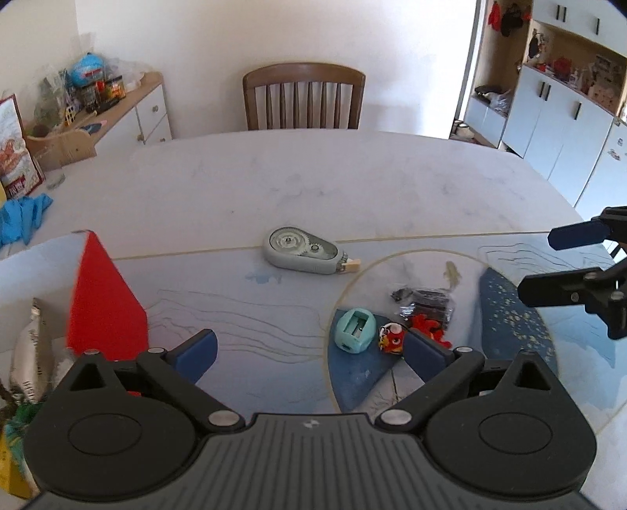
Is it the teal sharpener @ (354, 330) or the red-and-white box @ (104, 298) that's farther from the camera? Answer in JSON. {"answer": "teal sharpener"}
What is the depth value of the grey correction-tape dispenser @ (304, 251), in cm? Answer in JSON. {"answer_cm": 28}
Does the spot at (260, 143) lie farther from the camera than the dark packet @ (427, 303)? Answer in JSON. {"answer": true}
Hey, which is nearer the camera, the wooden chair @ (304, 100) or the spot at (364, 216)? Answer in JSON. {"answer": "spot at (364, 216)"}
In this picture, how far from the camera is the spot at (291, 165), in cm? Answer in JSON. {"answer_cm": 41}
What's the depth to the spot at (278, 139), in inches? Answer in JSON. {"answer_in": 19}
